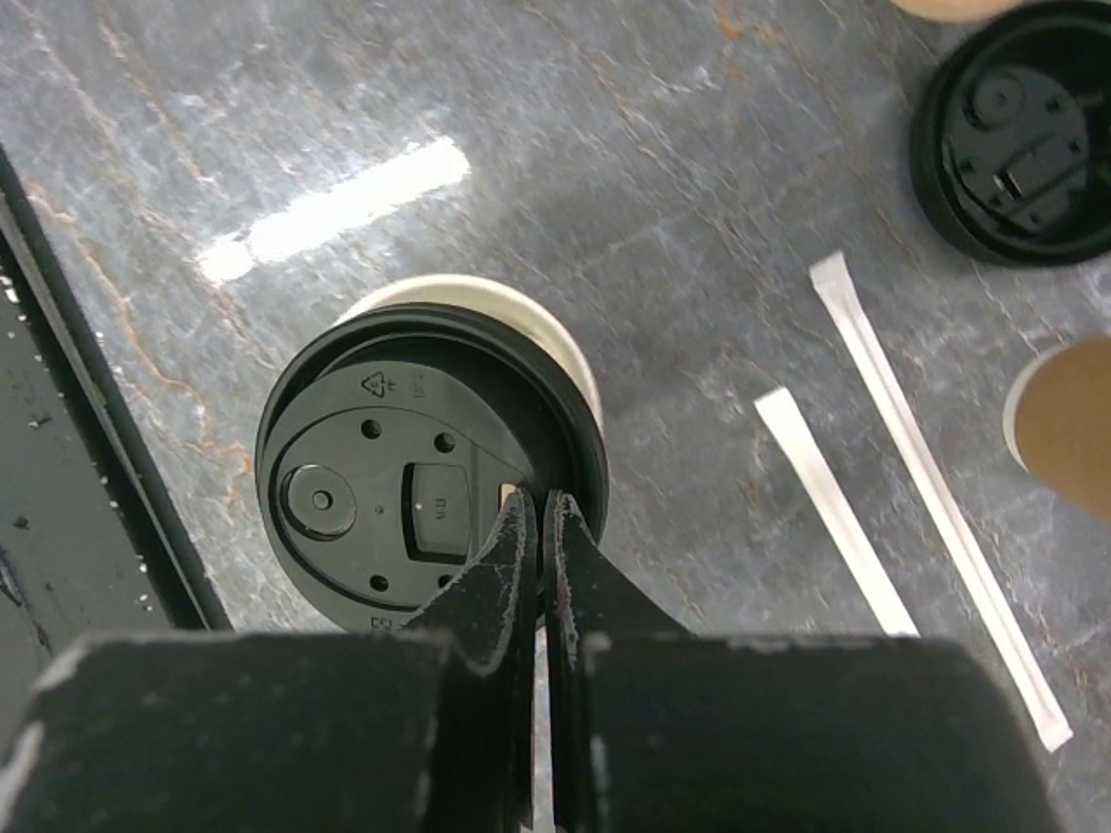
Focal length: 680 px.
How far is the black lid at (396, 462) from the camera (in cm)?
16.2
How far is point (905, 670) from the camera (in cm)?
3.3
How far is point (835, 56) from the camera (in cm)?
26.3
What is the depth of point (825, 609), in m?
0.30
